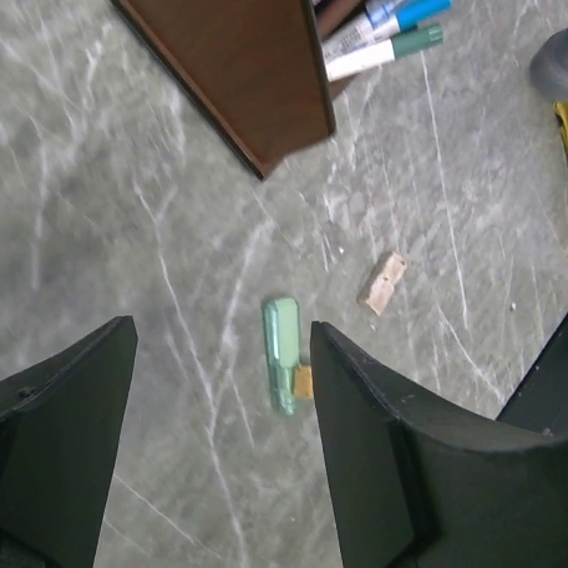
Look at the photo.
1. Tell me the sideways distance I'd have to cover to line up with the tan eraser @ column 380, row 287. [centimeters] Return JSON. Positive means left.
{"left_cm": -11.7}
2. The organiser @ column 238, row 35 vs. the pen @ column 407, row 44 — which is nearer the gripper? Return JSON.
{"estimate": "organiser"}
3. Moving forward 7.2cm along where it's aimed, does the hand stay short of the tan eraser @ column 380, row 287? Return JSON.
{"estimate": true}
